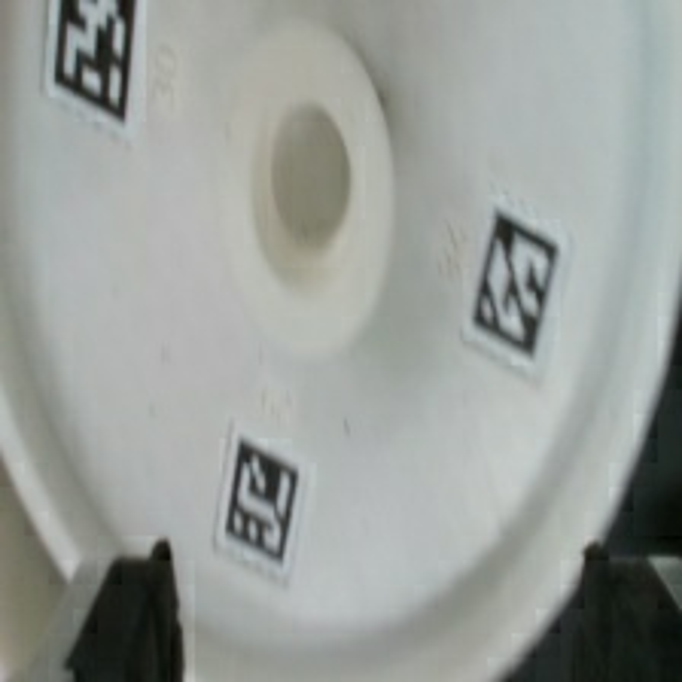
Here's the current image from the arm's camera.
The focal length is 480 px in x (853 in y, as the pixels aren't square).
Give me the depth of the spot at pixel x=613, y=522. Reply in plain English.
The depth of the spot at pixel x=613, y=522 is 17 cm.
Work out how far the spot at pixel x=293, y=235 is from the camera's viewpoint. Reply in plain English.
The depth of the spot at pixel x=293, y=235 is 16 cm.
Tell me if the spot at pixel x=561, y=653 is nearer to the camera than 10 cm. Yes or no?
No.
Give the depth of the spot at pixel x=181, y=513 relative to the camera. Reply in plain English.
Looking through the camera, the spot at pixel x=181, y=513 is about 17 cm away.
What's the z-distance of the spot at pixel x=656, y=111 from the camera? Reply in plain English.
The distance between the lens and the spot at pixel x=656, y=111 is 14 cm.
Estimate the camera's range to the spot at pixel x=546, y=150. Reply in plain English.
The spot at pixel x=546, y=150 appears at a camera distance of 15 cm.
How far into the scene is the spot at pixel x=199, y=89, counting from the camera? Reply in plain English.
The spot at pixel x=199, y=89 lies at roughly 15 cm from the camera.
